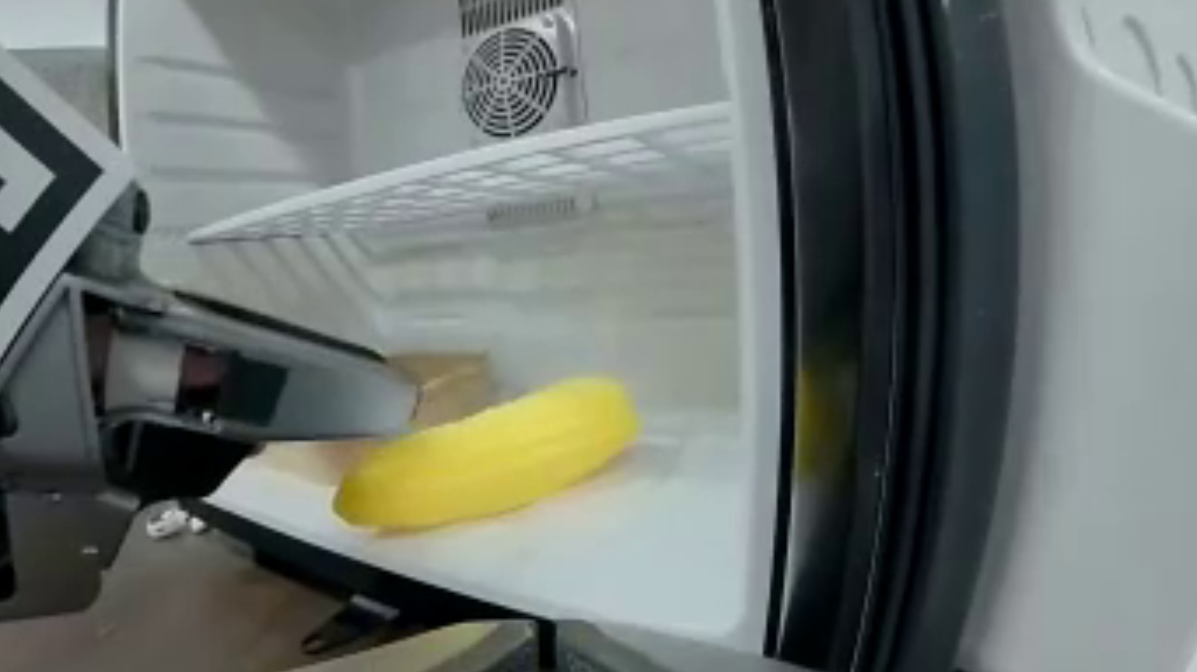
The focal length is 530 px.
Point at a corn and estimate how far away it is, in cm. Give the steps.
Position in the image: (491, 449)
Edges: (333, 511), (634, 417)
Span in pixels = sqrt((634 - 333)^2 + (511 - 417)^2) = 315 px
Real span ≈ 15.9 cm
Distance from the camera = focal length * real span / span in pixels = 530 * 15.9 / 315 = 26.8 cm
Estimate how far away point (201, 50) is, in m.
0.330
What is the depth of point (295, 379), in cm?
15.3
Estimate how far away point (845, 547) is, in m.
0.106
